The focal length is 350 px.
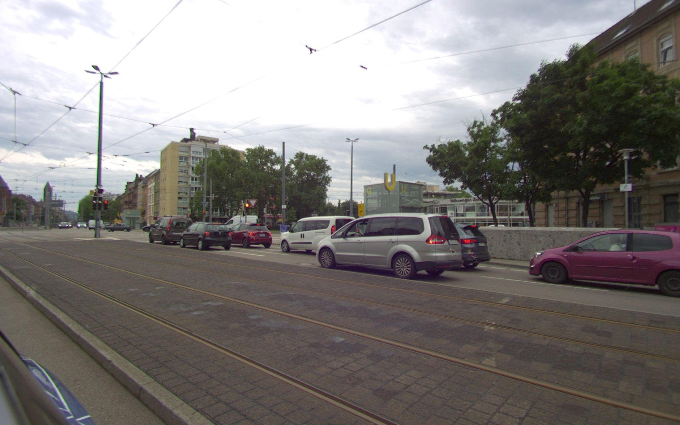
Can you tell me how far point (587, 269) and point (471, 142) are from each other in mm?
22362

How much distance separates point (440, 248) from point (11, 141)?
2325 cm

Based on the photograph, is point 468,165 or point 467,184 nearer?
point 468,165

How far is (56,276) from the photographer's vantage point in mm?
8876

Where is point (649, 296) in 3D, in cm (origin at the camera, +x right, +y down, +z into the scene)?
(674, 176, 756)

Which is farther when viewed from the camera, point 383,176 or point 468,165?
point 468,165

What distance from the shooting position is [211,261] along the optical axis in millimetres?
13016

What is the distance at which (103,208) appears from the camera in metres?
28.9

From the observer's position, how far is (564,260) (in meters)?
9.14

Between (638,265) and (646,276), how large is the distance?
10.6 inches

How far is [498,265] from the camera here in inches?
537

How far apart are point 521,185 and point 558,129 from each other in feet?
19.1

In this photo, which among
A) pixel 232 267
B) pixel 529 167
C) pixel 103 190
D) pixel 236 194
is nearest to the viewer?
pixel 232 267

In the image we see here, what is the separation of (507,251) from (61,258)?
58.2 feet

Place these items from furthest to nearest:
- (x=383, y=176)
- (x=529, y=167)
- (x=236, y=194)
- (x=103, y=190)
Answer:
(x=236, y=194) → (x=103, y=190) → (x=529, y=167) → (x=383, y=176)

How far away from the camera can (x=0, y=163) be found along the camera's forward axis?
85.5 feet

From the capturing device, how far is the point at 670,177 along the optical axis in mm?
23639

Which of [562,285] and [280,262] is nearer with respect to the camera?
[562,285]

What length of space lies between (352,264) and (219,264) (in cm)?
458

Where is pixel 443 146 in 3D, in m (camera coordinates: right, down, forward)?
(11.85, -6.84, 38.30)

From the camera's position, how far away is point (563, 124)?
22785mm

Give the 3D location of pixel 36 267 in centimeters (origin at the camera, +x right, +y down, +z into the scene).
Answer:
(-892, 164, 1057)

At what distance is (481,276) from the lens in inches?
406
